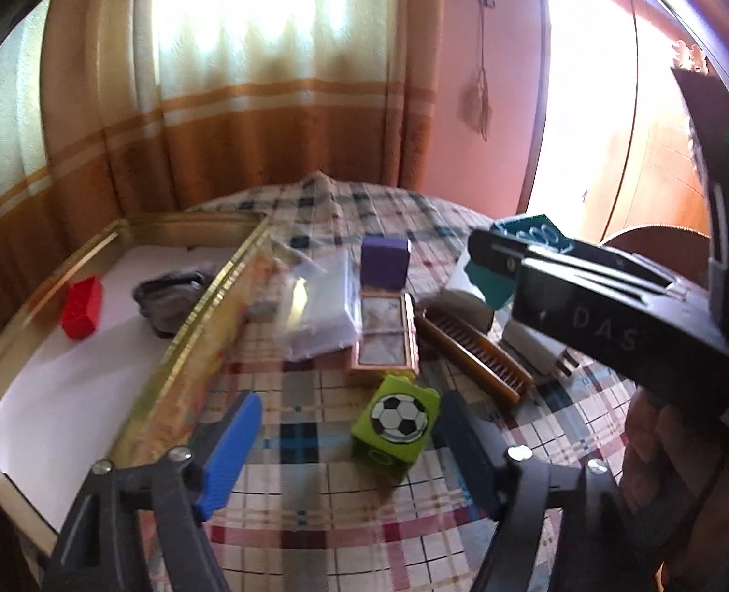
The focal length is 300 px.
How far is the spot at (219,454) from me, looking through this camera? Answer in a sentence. Seen from the camera, the spot at (219,454) lies at a depth of 2.7 inches.
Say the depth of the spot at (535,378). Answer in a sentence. The spot at (535,378) sits 6.8 inches from the camera.
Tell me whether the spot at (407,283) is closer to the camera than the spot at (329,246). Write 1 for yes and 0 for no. 1
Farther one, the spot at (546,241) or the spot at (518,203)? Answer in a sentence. Of the spot at (546,241) and the spot at (518,203), the more distant from the viewpoint is the spot at (518,203).
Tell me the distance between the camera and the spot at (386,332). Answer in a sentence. The depth of the spot at (386,332) is 7.2 inches.
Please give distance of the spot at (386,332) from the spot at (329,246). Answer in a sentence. The 3D distance between the spot at (386,332) and the spot at (329,246) comes to 5.6 inches.
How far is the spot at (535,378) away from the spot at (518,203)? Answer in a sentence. distance from the spot at (535,378) to the spot at (518,203) is roughly 40.0 inches
